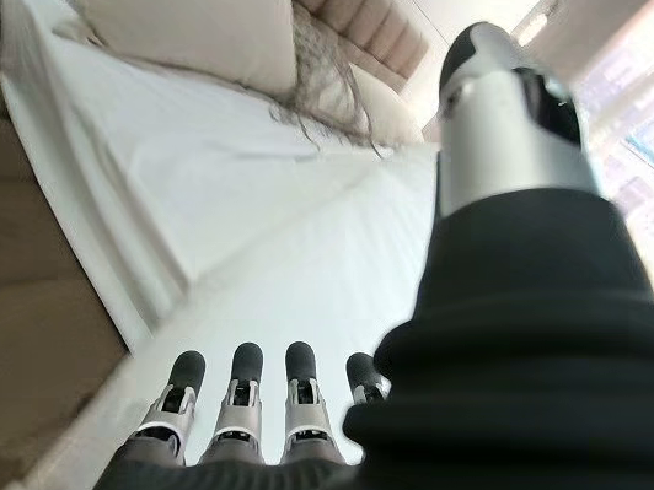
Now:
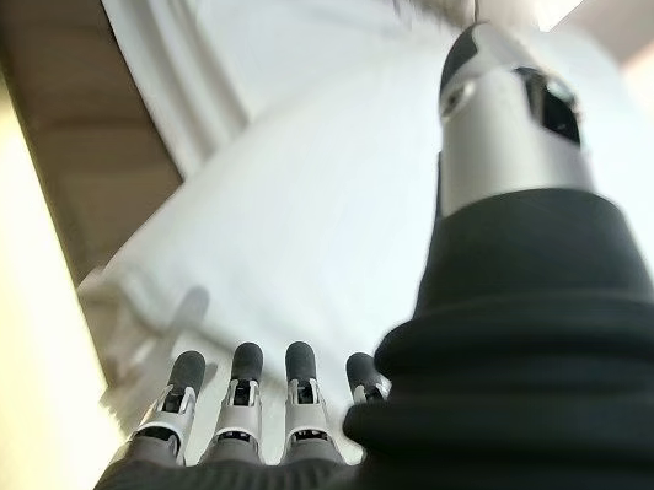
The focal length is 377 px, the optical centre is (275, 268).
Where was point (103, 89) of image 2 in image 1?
[24, 244]
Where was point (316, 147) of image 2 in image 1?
[257, 330]
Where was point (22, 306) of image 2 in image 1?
out of view
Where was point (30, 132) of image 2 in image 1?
out of view
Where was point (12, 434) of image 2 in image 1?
out of view
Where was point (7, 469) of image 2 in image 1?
out of view
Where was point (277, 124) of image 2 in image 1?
[216, 305]
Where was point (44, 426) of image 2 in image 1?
out of view
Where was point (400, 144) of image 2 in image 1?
[333, 314]
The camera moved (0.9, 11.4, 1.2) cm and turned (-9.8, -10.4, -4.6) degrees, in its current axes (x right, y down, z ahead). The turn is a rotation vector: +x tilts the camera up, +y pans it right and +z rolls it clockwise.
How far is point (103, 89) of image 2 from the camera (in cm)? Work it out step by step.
Same point in image 1: (24, 244)
Lens distortion: small
Corrected for the turn = (24, 244) rotated by (9.8, 10.4, 4.6) degrees = (113, 167)
Parallax in y = 167 - 89 = 78 px
Pixels from centre = 167 - 268 = -101 px
Depth = (focal length × move down - pixels from centre × move ahead) / parallax = (377 × 11.4 - (-101) × 1.2) / 78 = (4297.8 - (-121.2)) / 78 = 4419 / 78 = 56.7 cm
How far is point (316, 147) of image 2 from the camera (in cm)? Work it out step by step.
Same point in image 1: (257, 330)
Lens distortion: small
Corrected for the turn = (257, 330) rotated by (9.8, 10.4, 4.6) degrees = (323, 266)
Parallax in y = 266 - 147 = 119 px
Pixels from centre = 266 - 268 = -2 px
Depth = (focal length × move down - pixels from centre × move ahead) / parallax = (377 × 11.4 - (-2) × 1.2) / 119 = (4297.8 - (-2.4)) / 119 = 4300.2 / 119 = 36.1 cm
